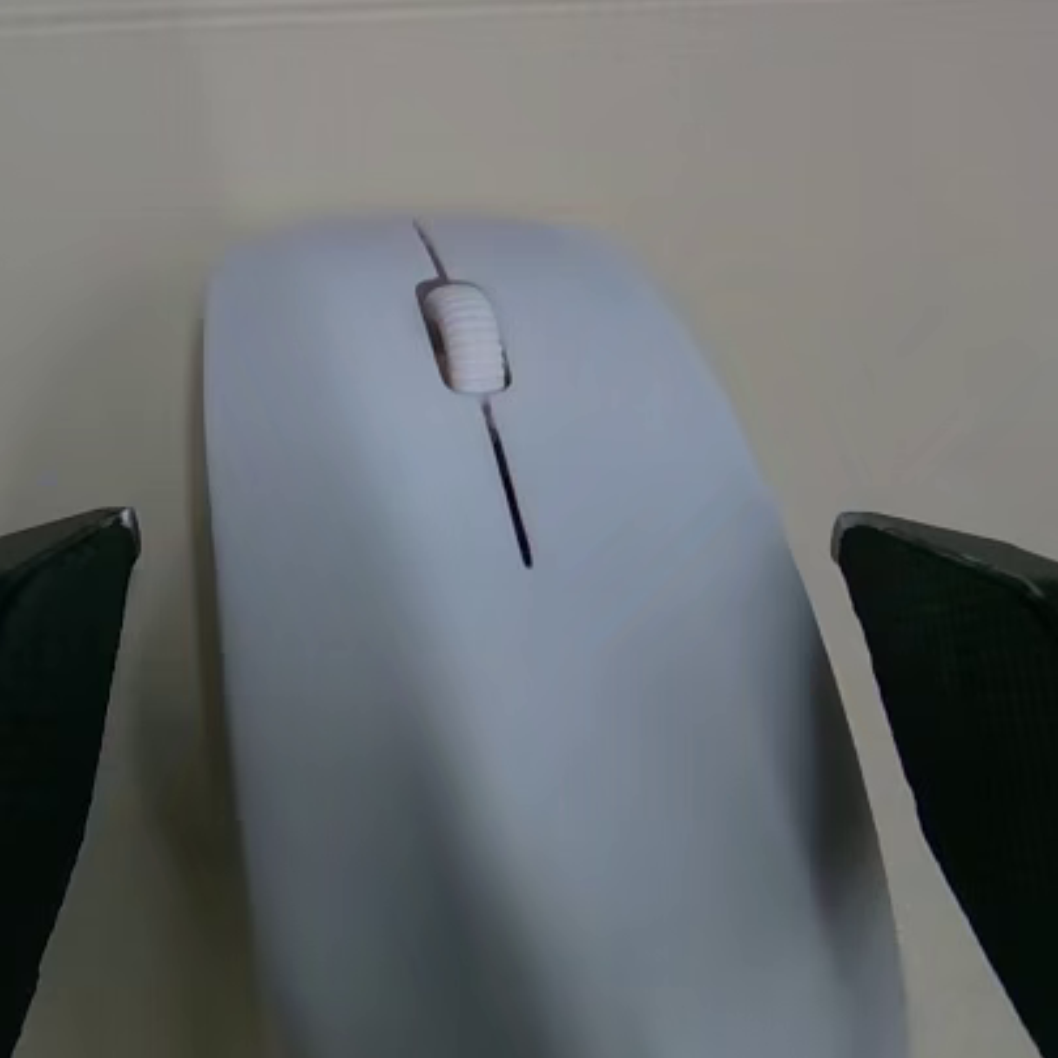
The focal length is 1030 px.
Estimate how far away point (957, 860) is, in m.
0.078
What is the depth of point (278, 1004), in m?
0.082
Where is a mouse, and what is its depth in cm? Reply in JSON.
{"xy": [552, 798], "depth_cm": 8.1}
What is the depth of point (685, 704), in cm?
8.7
